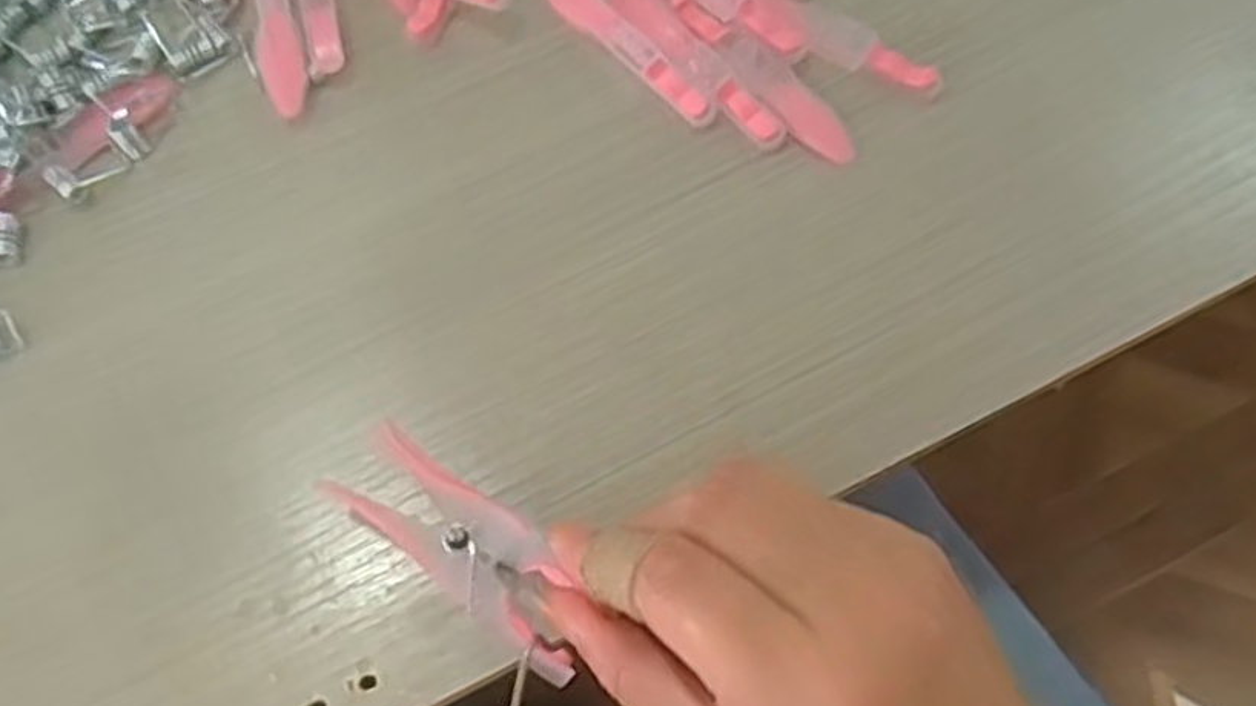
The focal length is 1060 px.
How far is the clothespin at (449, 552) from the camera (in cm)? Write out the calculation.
Edge pixels: (327, 484), (564, 686)
Actual size ≈ 7.8 cm
Size in the image = √((564 − 327)² + (686 − 484)²) = 311 px
Distance from the camera = focal length × actual size / size in the image = 1060 × 7.8 / 311 = 26.6 cm
